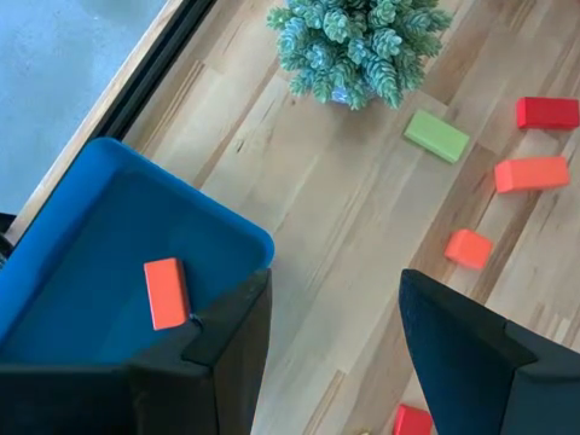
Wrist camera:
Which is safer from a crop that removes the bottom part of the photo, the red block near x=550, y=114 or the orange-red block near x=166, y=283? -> the red block
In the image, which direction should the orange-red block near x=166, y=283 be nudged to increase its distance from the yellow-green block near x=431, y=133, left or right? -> left
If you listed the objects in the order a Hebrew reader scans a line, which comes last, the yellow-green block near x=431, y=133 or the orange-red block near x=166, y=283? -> the orange-red block
